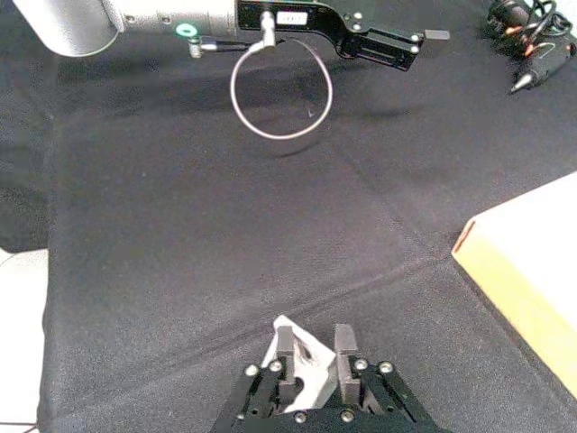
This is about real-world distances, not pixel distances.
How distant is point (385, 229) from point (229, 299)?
12.2 cm

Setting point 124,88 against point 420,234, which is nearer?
point 420,234

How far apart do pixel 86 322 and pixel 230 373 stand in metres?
0.098

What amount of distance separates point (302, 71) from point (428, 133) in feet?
0.504

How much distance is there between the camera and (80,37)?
24.0 cm

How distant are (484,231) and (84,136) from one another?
338 millimetres

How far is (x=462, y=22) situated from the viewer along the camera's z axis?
461 millimetres

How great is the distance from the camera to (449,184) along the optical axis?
28.8 cm

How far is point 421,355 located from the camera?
0.205m

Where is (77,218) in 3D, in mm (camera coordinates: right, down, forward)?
(-161, 1, 270)

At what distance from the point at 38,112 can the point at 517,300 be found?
2.757 ft

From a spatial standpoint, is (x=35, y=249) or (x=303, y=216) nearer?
(x=303, y=216)

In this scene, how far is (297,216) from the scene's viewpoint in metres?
0.270

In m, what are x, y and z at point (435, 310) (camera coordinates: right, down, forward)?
(0.092, 0.059, 0.222)

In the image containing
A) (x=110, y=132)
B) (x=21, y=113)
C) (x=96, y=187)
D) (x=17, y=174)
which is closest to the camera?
(x=96, y=187)

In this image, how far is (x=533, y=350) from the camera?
20.5cm

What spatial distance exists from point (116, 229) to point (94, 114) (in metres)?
0.153

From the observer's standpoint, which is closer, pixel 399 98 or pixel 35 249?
pixel 399 98

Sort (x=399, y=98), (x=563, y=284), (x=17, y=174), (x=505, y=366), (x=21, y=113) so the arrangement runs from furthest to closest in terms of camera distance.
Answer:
(x=17, y=174) > (x=21, y=113) > (x=399, y=98) > (x=563, y=284) > (x=505, y=366)

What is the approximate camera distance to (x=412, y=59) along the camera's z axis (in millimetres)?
246

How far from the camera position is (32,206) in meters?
0.862

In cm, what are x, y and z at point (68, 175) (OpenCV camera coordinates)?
(-18.6, -3.5, 29.8)

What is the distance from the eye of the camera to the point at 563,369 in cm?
19.1
